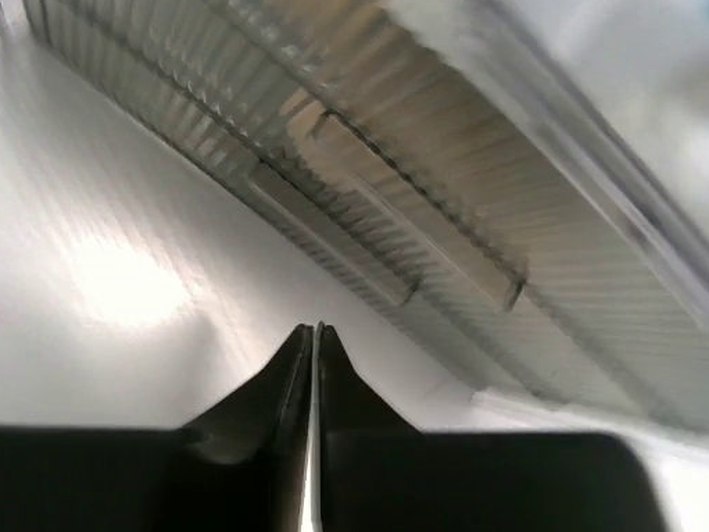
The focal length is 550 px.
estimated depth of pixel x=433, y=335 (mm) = 228
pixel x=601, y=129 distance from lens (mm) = 82
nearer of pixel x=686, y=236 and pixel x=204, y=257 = pixel x=686, y=236
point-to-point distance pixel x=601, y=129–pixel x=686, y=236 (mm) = 25
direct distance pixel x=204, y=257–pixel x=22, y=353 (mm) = 71
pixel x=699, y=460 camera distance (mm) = 170
